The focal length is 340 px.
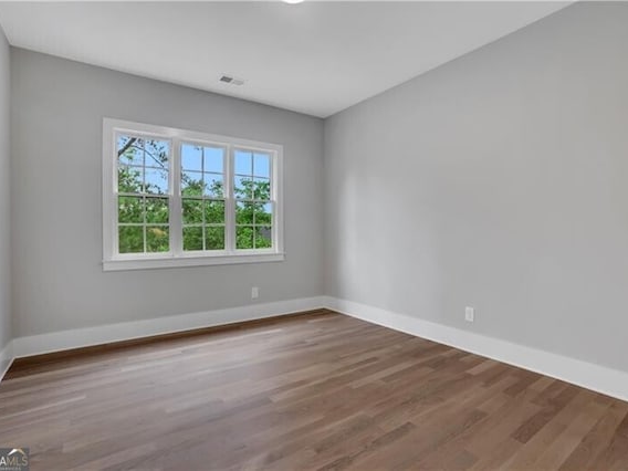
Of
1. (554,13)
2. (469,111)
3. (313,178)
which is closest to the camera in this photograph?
(554,13)

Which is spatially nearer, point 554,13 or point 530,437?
point 530,437

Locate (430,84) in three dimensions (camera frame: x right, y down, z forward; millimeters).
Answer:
(1199, -1549, 3514)

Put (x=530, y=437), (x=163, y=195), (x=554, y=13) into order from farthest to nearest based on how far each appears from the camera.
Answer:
1. (x=163, y=195)
2. (x=554, y=13)
3. (x=530, y=437)

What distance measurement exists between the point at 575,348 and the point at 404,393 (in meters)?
1.33

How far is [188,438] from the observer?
185cm

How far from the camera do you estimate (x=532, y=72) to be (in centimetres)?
273

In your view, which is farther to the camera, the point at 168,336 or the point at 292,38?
the point at 168,336

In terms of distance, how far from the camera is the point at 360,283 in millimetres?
4386

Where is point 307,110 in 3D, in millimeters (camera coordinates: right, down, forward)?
(-81, -1693, 4618)

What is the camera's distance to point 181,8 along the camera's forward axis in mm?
2501

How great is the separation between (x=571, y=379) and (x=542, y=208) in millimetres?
1286

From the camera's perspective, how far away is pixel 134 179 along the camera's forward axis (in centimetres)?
362

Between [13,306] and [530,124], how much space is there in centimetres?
462

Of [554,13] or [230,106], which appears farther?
[230,106]

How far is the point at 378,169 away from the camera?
4125 millimetres

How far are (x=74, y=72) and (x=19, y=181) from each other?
45.3 inches

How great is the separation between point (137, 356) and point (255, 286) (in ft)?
5.23

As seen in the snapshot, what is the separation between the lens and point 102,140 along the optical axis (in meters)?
3.39

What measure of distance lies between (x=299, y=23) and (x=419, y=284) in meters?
2.69

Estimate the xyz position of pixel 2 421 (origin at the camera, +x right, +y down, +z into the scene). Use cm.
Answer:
(-183, 109, 201)

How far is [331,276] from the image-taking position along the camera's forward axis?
4.87m

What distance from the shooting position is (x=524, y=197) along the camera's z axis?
2789mm
